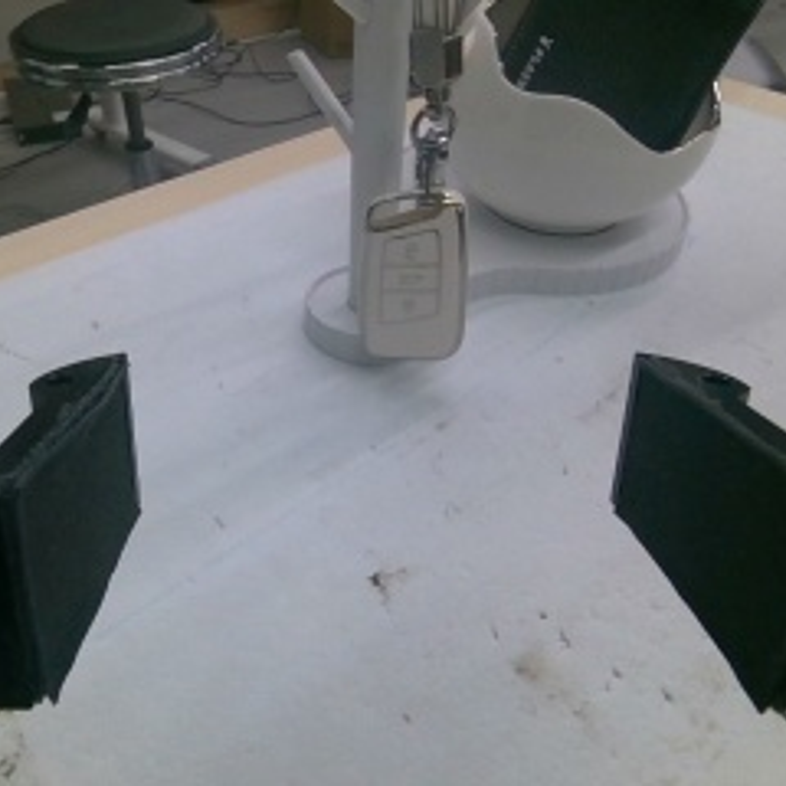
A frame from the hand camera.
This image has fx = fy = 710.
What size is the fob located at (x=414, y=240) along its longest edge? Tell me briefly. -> close to 6.4cm
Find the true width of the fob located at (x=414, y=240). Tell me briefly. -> About 3.9cm across.
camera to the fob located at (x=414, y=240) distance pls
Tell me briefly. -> Close to 25.7cm.
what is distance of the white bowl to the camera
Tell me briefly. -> Depth: 31.0cm.
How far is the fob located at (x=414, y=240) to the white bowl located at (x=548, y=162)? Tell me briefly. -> 9.6cm or so.
